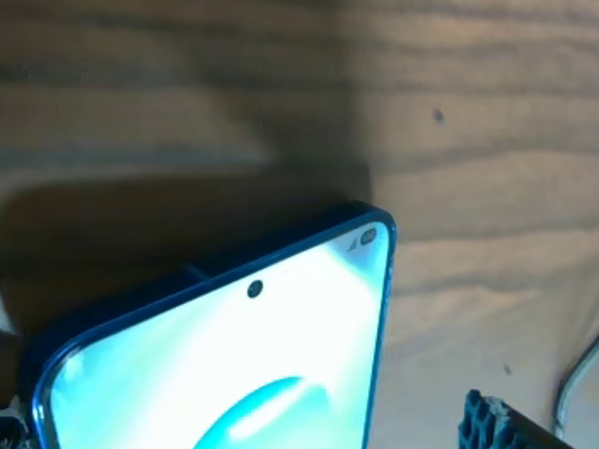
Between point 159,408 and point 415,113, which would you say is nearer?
point 159,408

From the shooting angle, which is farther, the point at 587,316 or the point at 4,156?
the point at 587,316

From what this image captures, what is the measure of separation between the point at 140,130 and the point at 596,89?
0.436ft

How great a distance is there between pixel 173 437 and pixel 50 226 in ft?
0.140

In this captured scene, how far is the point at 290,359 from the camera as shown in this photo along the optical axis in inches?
4.27

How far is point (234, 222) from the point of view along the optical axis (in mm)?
102

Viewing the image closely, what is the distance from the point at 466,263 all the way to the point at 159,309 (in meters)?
0.097

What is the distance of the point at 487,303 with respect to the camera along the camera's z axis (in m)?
0.170

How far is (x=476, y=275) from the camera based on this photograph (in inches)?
6.32

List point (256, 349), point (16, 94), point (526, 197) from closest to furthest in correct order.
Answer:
point (16, 94)
point (256, 349)
point (526, 197)

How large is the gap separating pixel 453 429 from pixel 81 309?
146 mm

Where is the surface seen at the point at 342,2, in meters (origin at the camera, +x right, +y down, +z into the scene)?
(0.007, -0.039, 0.098)

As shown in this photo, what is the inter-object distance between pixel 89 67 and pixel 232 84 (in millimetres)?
24

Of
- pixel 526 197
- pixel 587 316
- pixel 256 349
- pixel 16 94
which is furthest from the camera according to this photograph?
pixel 587 316

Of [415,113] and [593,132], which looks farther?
[593,132]

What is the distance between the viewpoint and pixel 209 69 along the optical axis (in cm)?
8.8

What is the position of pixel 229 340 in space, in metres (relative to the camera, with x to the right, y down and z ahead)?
(-0.012, 0.020, 0.096)

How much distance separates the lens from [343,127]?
109 millimetres

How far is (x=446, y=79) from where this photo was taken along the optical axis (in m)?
0.122

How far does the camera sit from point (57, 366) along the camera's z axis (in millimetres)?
77

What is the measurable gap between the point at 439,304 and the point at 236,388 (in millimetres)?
74

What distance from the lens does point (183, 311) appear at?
8.7 centimetres

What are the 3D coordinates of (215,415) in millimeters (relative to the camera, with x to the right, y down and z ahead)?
(-16, 35, 100)
